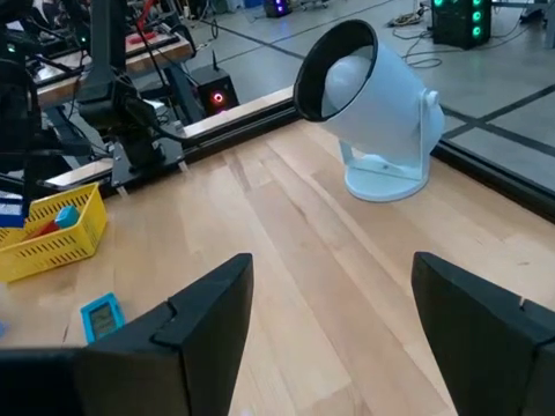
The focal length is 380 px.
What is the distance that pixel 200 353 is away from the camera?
2.64 inches

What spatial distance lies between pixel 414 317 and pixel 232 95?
8.081ft

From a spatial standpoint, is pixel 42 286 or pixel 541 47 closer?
pixel 42 286

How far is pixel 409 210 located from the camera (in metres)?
0.409

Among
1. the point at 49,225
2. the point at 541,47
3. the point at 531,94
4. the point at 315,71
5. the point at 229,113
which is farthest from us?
the point at 541,47

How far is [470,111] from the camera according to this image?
7.356 feet

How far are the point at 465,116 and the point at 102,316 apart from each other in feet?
7.730

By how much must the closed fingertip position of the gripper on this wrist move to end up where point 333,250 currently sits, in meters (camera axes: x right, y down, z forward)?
(0.042, 0.027, 0.286)

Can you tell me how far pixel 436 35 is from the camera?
3343 mm

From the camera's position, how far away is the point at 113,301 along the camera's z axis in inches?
16.01

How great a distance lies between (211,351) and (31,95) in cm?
47.4

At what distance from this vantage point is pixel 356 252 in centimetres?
38.1

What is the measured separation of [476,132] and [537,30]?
1822 mm

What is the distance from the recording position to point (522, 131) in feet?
6.306

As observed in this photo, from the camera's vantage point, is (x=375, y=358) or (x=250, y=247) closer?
(x=375, y=358)

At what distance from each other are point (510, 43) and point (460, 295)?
369.6 centimetres

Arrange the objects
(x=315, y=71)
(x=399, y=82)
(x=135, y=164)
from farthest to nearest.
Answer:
(x=135, y=164), (x=315, y=71), (x=399, y=82)

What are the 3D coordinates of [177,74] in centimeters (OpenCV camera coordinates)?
(-56.1, -75.5, 215.0)

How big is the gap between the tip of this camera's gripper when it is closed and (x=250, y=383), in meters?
0.230

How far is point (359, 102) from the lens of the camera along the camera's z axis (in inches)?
13.22

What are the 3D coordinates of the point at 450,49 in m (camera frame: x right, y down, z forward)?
(1.526, -1.401, 3.183)

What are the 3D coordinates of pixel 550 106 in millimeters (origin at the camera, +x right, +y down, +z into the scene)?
(1578, -583, 2040)

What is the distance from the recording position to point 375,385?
0.269m

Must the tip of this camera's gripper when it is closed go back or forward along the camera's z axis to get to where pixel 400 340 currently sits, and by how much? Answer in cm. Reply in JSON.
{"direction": "forward", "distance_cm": 18.3}

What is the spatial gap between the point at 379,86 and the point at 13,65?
1.276 ft

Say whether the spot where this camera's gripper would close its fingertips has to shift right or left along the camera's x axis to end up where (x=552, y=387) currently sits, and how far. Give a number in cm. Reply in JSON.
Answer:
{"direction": "right", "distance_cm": 2.3}

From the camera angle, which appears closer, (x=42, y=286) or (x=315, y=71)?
(x=315, y=71)
